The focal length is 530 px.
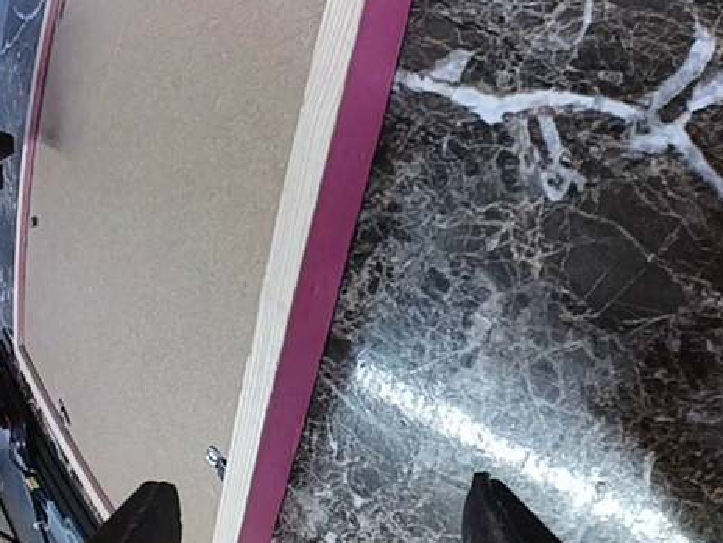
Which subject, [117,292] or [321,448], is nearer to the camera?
[321,448]

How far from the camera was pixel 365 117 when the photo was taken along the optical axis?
0.482 ft

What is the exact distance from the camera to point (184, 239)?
20.7 centimetres

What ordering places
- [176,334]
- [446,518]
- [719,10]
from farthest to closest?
[176,334] → [446,518] → [719,10]

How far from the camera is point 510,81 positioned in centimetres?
12.4

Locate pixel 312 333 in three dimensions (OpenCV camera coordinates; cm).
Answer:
(-1.5, 1.9, 16.7)

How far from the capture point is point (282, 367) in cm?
16.5

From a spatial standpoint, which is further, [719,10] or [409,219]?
[409,219]

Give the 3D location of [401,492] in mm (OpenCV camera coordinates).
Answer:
(13, 68, 156)

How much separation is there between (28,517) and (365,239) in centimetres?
65.9

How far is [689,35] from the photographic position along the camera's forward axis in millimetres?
94

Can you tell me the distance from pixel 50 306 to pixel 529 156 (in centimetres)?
35.0

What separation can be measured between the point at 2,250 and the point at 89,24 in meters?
0.345

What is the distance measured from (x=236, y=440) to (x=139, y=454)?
11.2cm

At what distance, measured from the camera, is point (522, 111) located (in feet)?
0.404

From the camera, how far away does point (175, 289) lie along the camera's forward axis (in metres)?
0.215

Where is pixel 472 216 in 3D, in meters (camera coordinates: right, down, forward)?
(0.029, -0.014, 0.135)

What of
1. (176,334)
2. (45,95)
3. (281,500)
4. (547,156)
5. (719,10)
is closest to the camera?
(719,10)

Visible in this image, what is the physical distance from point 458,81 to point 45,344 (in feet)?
1.203

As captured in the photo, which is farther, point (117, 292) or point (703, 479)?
point (117, 292)

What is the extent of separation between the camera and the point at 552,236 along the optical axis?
0.121 m

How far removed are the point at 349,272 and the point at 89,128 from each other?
204 millimetres

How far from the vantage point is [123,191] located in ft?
0.796
